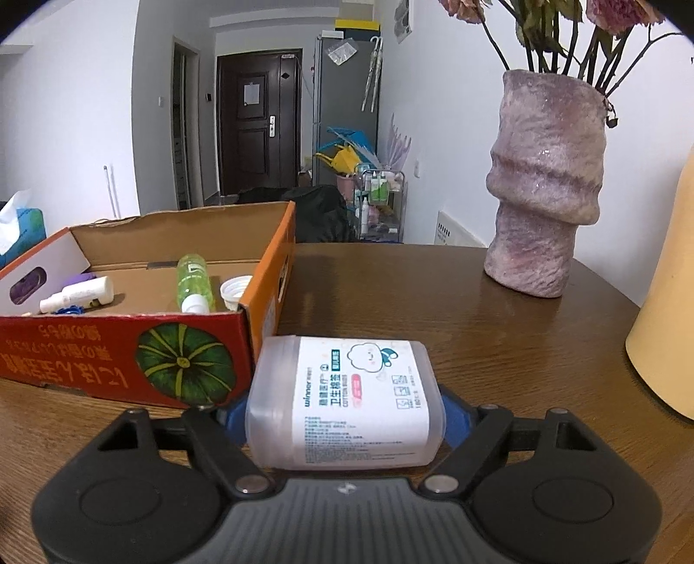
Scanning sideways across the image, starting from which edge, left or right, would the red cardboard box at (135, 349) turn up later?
Right.
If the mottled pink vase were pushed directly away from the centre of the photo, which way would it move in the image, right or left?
Right.
